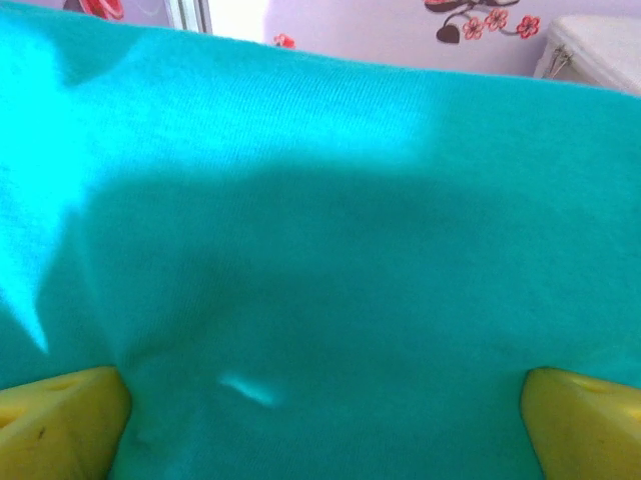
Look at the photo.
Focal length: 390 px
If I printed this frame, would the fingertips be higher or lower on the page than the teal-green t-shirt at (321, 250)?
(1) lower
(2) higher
1
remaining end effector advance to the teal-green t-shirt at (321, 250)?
0.6 centimeters.
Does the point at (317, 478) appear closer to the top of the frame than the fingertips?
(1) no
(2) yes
1
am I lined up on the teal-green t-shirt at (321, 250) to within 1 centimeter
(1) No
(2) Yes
1
